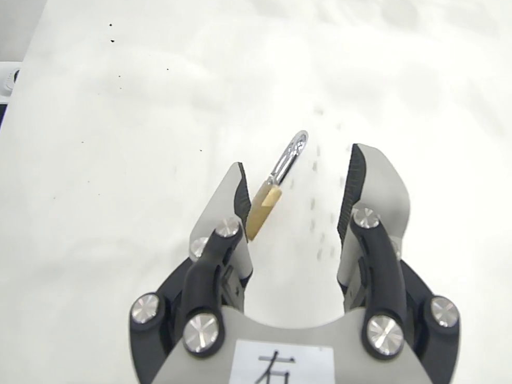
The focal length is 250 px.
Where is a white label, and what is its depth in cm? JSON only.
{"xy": [297, 372], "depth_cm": 5.0}
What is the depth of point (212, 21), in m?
0.232
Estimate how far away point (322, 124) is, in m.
0.203
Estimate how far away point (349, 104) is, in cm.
21.0
